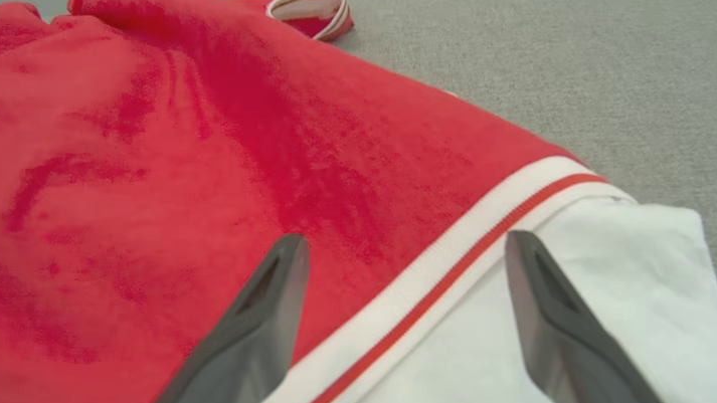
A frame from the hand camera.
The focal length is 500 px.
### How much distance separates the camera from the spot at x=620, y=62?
roughly 0.245 meters

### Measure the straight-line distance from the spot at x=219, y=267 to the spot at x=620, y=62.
roughly 0.218 meters

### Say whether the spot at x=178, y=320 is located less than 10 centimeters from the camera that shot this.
no

